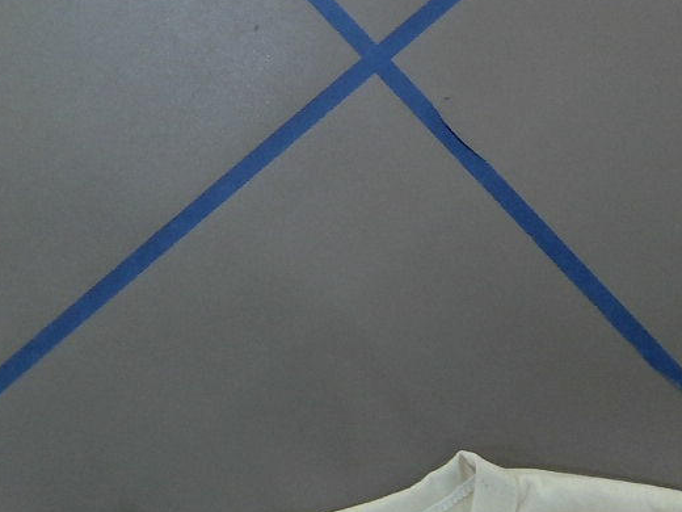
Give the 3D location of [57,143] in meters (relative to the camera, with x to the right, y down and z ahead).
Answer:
(-0.138, -0.054, 0.290)

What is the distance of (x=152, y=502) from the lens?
27.0cm

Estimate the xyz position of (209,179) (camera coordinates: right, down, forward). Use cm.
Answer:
(-6.3, -3.7, 28.9)

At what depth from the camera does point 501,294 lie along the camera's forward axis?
0.282 m

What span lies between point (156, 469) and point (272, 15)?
223 millimetres

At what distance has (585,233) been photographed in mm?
285

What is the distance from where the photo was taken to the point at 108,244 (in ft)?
0.931

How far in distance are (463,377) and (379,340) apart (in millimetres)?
41

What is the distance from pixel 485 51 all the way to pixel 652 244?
12.1cm

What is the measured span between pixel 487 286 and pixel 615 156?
88mm

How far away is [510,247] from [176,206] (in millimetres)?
159

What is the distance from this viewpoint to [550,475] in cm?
26.9

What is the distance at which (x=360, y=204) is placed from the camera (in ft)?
0.943

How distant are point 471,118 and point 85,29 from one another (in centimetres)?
19.6

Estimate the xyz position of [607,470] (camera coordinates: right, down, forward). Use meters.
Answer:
(0.117, 0.094, 0.272)

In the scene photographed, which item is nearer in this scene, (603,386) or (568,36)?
(603,386)

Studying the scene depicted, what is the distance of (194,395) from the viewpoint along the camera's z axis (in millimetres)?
276

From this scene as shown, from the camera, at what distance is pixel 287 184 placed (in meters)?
0.289

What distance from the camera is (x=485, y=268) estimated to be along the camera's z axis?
0.284 metres

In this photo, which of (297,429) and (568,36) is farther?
(568,36)
